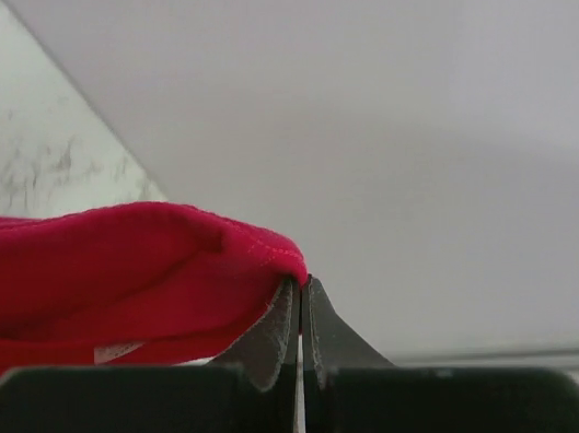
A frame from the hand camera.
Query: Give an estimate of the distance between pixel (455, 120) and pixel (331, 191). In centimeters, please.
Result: 16.5 centimeters
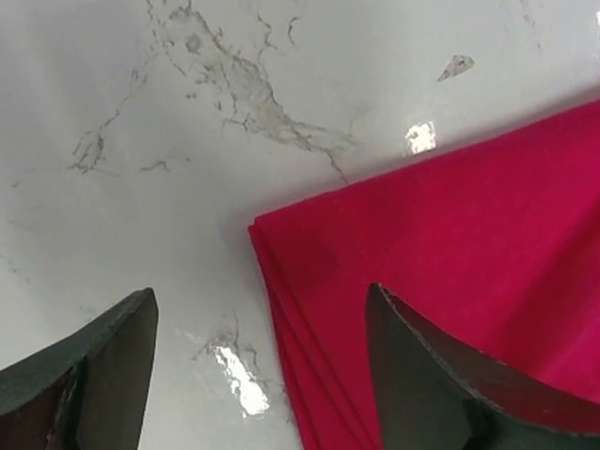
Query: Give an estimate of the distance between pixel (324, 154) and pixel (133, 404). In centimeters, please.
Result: 8.9 centimeters
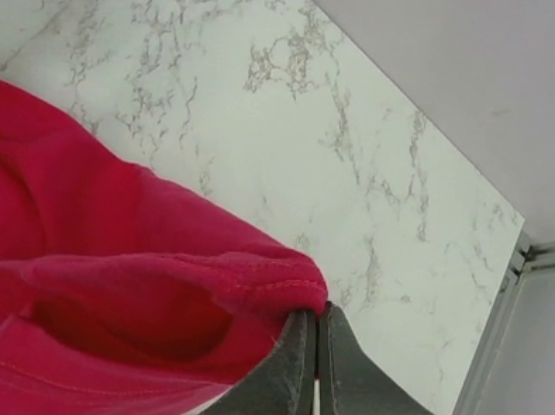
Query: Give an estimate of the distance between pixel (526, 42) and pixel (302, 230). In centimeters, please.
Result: 26.7 centimeters
